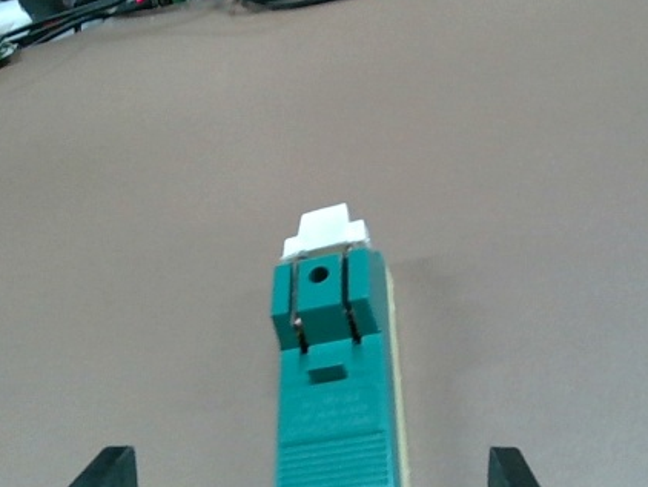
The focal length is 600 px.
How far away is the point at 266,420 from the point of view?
0.261 meters

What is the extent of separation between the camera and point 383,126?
380mm

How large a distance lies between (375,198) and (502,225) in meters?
0.075

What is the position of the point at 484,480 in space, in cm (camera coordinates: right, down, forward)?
(5.9, 8.7, 21.3)

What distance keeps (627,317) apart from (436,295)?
0.083 meters

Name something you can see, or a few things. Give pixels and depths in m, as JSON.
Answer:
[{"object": "load switch", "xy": [332, 403], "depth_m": 0.219}]

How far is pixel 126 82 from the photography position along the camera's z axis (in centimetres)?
53.9

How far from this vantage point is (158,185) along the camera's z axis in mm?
413

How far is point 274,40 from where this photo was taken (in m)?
0.510

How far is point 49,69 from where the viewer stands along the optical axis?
61.5 cm

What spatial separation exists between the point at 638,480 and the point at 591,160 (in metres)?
0.169

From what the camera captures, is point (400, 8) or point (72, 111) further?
point (72, 111)

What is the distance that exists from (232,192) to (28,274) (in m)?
0.141

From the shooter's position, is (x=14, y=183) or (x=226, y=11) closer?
(x=14, y=183)

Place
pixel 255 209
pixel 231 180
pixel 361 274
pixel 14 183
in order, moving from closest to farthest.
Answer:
pixel 361 274, pixel 255 209, pixel 231 180, pixel 14 183

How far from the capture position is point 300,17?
20.67 inches

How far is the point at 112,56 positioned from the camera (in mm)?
589

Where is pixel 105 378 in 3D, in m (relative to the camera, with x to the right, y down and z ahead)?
(-0.111, 0.069, 0.307)
